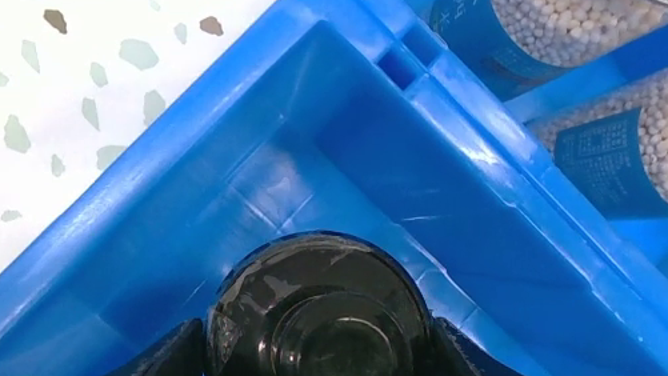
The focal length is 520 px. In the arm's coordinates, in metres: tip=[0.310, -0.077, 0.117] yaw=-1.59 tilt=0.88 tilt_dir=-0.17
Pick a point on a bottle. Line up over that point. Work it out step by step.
Bottle: at (667, 146)
Where the gripper would land: (319, 326)
Offset right in the image ≈ 0.121 m
Offset up in the image ≈ 0.057 m
Image right, in the arm's axes = (cos(yaw), sin(yaw)) = (cos(-1.59), sin(-1.59)) = (-0.019, -1.000)
Image up, in the arm's axes = (-sin(yaw), cos(yaw)) = (1.000, -0.019)
Move = offset right × image right + offset up × image up = 0.121 × (-0.019, -1.000) + 0.057 × (1.000, -0.019) = (0.055, -0.122) m
Goal = tip + move = (0.310, -0.077) + (0.055, -0.122) = (0.365, -0.199) m
Length of the move = √(0.055² + (-0.122)²) = 0.134 m
Lined up already (within 0.02 m)? 0.134 ≥ 0.02, so no
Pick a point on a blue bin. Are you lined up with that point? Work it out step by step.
Blue bin: at (338, 122)
Where the gripper would land: (319, 326)
Offset right in the image ≈ 0.014 m
Offset up in the image ≈ 0.070 m
Image right, in the arm's axes = (cos(yaw), sin(yaw)) = (cos(-1.59), sin(-1.59)) = (-0.019, -1.000)
Image up, in the arm's axes = (-sin(yaw), cos(yaw)) = (1.000, -0.019)
Move = offset right × image right + offset up × image up = 0.014 × (-0.019, -1.000) + 0.070 × (1.000, -0.019) = (0.070, -0.015) m
Goal = tip + move = (0.310, -0.077) + (0.070, -0.015) = (0.380, -0.092) m
Length of the move = √(0.070² + (-0.015)²) = 0.072 m
Lined up (within 0.02 m)? 0.072 ≥ 0.02, so no
